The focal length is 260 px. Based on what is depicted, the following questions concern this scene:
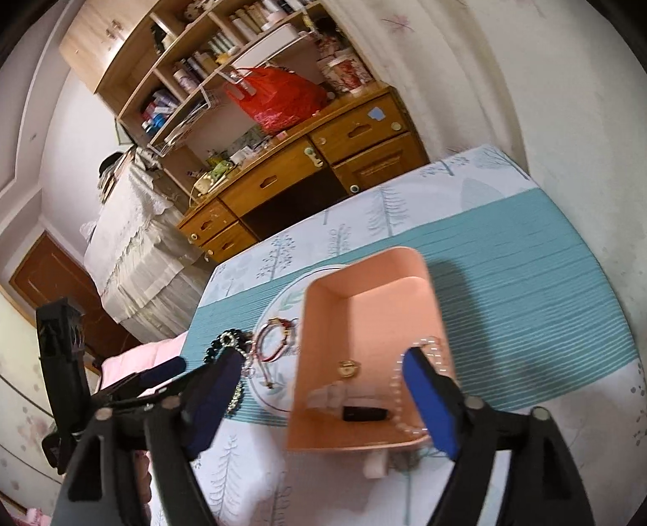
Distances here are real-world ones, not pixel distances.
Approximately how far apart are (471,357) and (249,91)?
1272 mm

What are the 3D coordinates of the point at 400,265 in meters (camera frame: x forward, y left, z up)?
(0.255, -0.078, -0.002)

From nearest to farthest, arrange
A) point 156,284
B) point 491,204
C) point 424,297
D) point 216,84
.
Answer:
1. point 424,297
2. point 491,204
3. point 216,84
4. point 156,284

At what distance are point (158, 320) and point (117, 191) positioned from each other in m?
1.002

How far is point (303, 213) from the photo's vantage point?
147.2 centimetres

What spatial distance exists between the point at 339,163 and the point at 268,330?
2.519ft

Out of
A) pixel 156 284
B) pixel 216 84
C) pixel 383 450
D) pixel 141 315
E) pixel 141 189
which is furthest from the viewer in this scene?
pixel 141 315

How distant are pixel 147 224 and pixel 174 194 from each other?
0.235 m

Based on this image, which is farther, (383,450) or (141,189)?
(141,189)

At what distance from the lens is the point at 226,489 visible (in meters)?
0.194

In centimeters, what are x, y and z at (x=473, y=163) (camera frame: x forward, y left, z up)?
(32.3, -22.6, 15.5)

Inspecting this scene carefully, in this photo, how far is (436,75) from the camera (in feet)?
1.305

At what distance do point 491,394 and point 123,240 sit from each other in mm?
1880

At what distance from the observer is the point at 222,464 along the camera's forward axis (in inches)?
8.77

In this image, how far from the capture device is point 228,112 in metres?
1.252

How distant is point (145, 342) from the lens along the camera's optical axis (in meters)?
2.004

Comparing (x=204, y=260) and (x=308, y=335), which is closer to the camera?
(x=308, y=335)

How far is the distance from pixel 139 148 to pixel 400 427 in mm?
1597

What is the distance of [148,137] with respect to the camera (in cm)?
109.3

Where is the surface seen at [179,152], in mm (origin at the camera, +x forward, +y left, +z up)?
(1311, 881, 696)

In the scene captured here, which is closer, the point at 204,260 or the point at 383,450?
the point at 383,450

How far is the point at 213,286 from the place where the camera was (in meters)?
0.550

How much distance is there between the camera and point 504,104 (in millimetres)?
264
